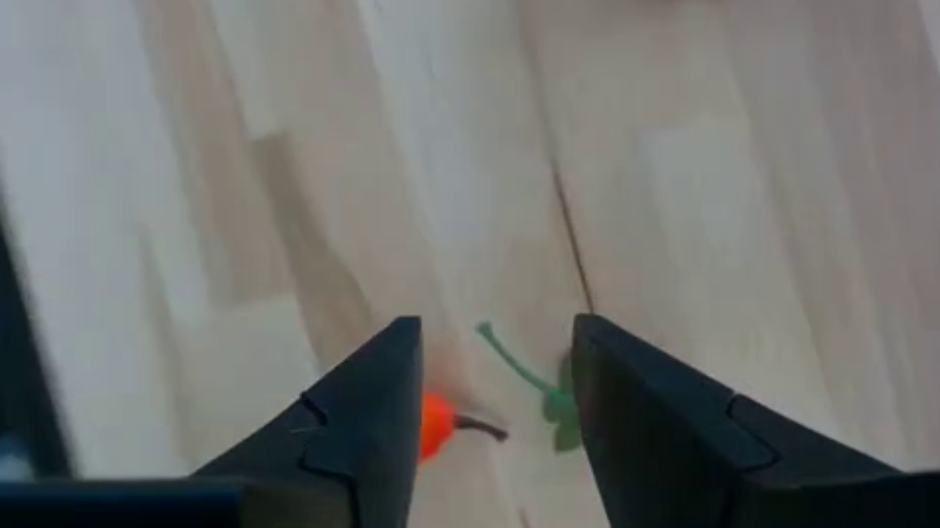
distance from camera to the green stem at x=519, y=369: 18.0 centimetres
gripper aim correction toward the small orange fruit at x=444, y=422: 1.2 centimetres left, 5.2 centimetres down
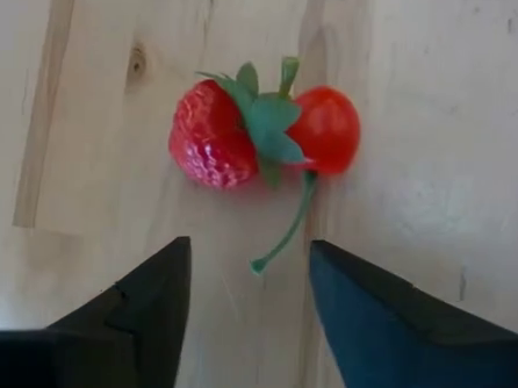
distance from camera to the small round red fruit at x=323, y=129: 10.0 centimetres
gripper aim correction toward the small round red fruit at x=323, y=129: 1.8 centimetres right, 3.6 centimetres up
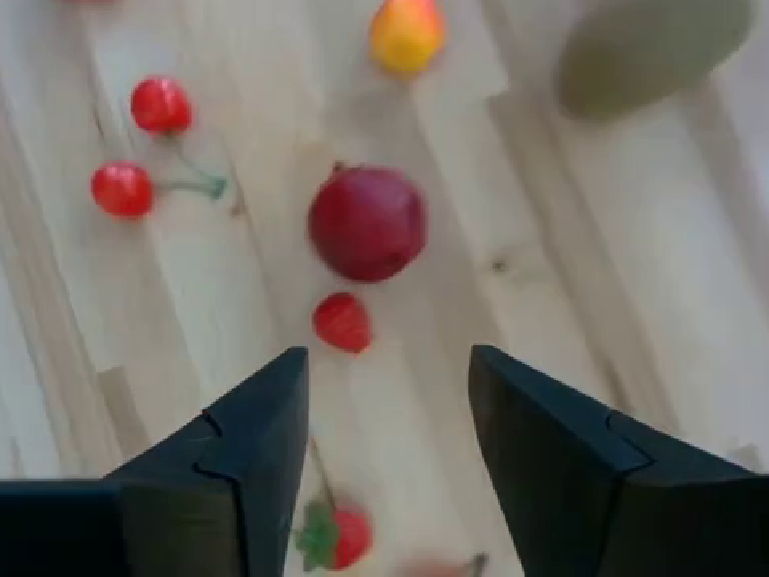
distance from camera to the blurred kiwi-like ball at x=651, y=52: 19.2 centimetres
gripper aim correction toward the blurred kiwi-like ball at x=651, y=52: 10.1 centimetres right, 7.0 centimetres up
